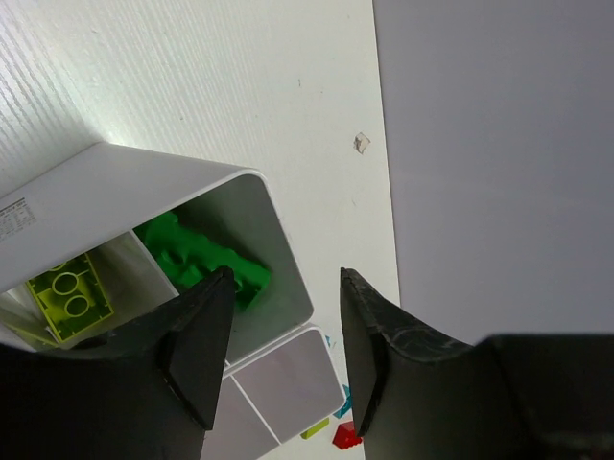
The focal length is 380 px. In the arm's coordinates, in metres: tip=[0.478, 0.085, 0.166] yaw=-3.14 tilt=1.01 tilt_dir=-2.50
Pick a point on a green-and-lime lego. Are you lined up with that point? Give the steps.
Green-and-lime lego: at (69, 294)
Spot straight below the gripper: (177, 235)
Offset right in the picture ~ -0.038 m
Offset up in the picture ~ -0.038 m
Picture right, in the arm's axes = (cos(yaw), sin(yaw)) = (cos(-3.14), sin(-3.14)) = (-1.000, -0.002)
Picture up, in the arm's axes = (-sin(yaw), cos(yaw)) = (0.002, -1.000)
Move = offset right * picture right + offset up * picture up = -0.038 * (-1.000, -0.002) + (-0.038) * (0.002, -1.000) = (0.038, 0.038) m
Goal = tip + move = (0.478, 0.085) + (0.038, 0.038) = (0.516, 0.123) m
Distance to move = sqrt(0.038**2 + 0.038**2) = 0.054 m
Lined up (within 0.02 m)? 0.054 >= 0.02, so no
